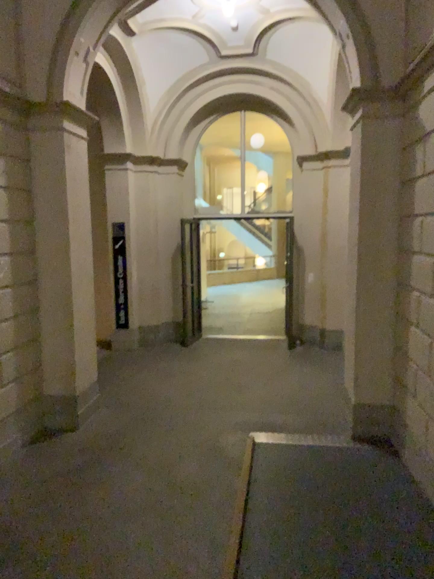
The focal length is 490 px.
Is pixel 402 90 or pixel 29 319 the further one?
pixel 29 319

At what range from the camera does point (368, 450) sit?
13.8ft

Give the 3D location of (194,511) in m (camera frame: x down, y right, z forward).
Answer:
(1.54, -0.16, 3.36)

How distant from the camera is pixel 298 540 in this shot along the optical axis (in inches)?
109

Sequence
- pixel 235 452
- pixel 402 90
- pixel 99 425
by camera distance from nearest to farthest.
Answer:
pixel 402 90 < pixel 235 452 < pixel 99 425

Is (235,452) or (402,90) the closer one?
(402,90)

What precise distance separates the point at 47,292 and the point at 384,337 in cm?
312

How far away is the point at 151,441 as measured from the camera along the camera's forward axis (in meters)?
4.48

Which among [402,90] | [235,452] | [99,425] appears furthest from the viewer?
[99,425]

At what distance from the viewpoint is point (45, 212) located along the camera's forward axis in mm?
4512

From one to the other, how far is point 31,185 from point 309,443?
3417 millimetres

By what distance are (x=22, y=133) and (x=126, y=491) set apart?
3.14 metres

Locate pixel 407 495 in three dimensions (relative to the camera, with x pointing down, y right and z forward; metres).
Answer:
(1.42, 1.29, 3.33)

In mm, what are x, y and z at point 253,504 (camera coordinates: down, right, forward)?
(1408, 229, 3164)

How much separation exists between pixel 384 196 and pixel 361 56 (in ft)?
4.12

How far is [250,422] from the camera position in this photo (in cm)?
491

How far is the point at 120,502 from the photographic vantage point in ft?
11.4

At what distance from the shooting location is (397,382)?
4.15 meters

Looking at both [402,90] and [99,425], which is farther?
[99,425]

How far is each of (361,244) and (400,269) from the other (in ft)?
1.31

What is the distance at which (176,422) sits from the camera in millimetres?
4898

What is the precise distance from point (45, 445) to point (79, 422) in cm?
50

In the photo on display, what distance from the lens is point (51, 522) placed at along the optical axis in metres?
3.25
